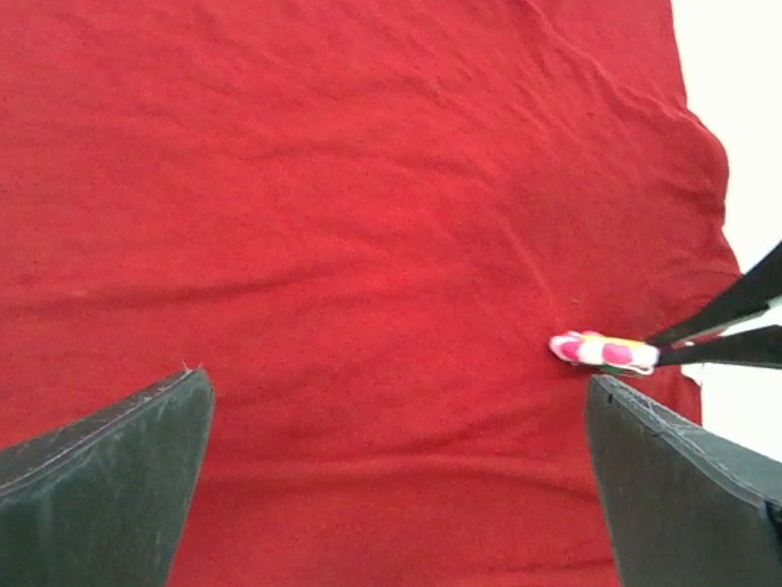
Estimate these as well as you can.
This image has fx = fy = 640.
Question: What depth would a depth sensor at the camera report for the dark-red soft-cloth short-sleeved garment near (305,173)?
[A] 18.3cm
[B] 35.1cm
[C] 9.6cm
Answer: B

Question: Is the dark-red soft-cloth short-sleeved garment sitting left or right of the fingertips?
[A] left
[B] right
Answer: A

